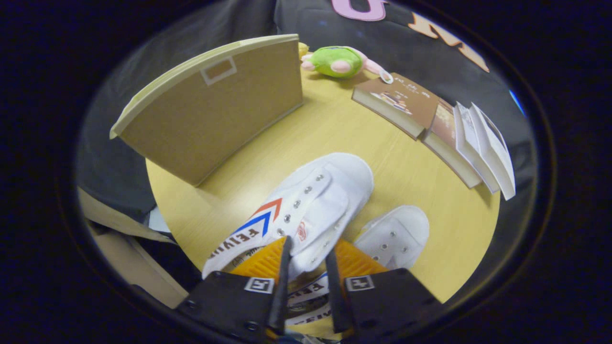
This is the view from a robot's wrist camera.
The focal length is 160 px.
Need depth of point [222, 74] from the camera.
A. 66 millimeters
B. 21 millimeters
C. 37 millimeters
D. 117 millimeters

D. 117 millimeters

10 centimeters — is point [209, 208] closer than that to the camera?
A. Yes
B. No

B. No

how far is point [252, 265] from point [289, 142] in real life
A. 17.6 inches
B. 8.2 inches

B. 8.2 inches

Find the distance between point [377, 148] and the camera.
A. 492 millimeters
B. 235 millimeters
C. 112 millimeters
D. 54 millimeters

B. 235 millimeters

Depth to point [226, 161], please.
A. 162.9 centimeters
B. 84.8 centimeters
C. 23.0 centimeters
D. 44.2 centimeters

C. 23.0 centimeters

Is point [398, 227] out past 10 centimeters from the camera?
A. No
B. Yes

B. Yes

